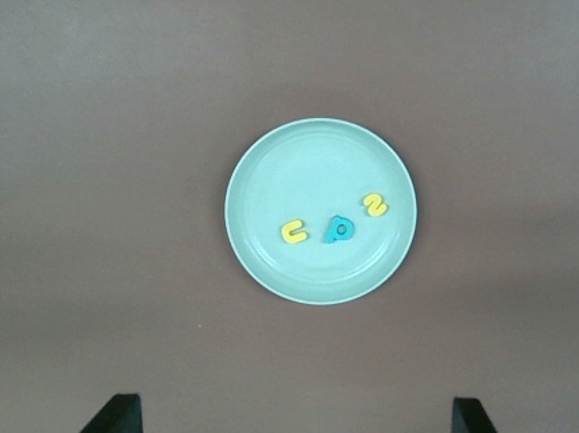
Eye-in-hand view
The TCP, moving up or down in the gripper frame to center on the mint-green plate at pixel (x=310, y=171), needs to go 6.2 centimetres up.
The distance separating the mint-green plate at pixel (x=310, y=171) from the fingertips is 40.7 centimetres.
